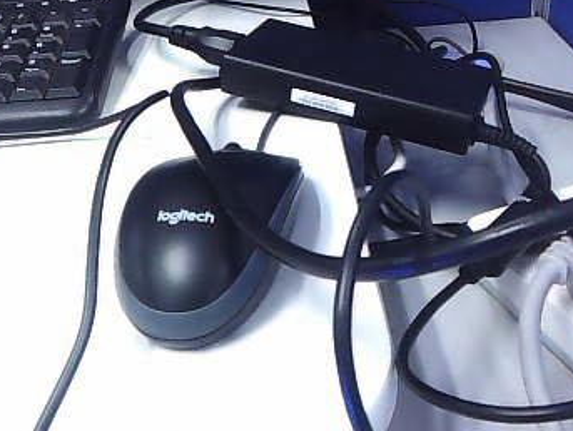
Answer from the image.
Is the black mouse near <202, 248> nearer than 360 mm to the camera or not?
Yes.
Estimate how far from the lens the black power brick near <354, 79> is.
~362 mm.
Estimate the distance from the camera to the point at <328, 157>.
~345 mm.
